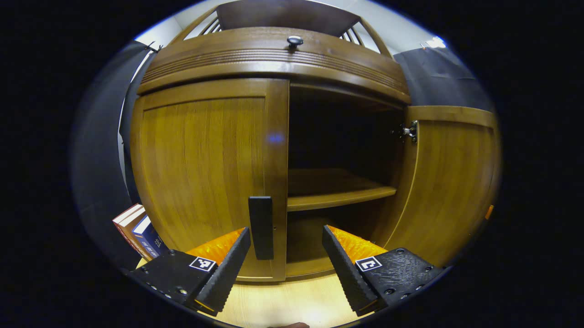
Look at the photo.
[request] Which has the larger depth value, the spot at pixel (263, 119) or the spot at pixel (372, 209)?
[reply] spot at pixel (372, 209)
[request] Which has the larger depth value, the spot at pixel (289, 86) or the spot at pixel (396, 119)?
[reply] spot at pixel (396, 119)
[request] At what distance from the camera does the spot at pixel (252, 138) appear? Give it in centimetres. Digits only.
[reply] 18.1
